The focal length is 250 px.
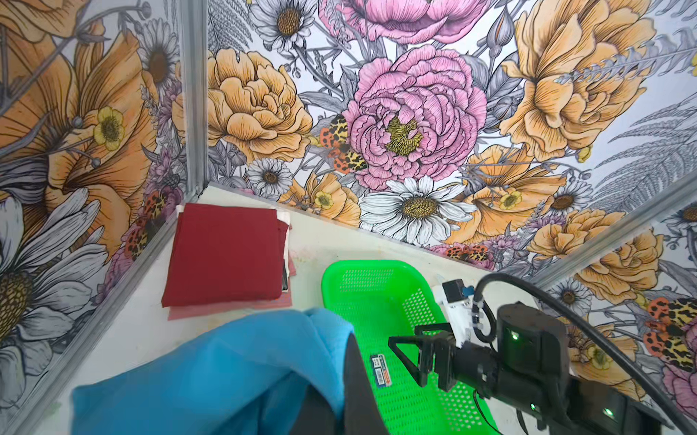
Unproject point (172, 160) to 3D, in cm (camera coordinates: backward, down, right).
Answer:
(-55.3, -12.4, -40.8)

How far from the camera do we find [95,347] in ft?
1.242

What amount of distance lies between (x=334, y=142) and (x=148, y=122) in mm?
383

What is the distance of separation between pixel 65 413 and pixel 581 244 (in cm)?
124.5

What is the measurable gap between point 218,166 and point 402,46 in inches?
21.50

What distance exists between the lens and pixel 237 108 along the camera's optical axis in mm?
578

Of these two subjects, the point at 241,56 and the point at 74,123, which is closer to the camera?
the point at 74,123

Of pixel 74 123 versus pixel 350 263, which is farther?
pixel 350 263

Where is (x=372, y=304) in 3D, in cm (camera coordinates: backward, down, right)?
(-62.6, 20.3, 5.9)

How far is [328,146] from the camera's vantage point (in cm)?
63.7

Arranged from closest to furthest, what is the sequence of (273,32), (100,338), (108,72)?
(108,72), (100,338), (273,32)

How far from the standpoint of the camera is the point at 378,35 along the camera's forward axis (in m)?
0.482

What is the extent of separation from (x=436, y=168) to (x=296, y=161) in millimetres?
379

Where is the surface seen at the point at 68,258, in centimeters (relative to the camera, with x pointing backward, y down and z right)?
(-35.1, 5.8, -41.4)

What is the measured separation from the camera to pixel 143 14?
13.88 inches

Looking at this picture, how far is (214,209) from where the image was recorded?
1.835 feet

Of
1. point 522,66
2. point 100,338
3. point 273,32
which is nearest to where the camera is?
point 100,338

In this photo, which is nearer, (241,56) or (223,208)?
(241,56)

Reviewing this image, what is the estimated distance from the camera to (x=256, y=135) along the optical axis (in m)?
0.622

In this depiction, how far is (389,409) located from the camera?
48.4 cm

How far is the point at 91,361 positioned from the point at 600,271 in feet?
4.087

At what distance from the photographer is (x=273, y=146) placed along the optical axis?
0.642m

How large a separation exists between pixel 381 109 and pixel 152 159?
49.8cm
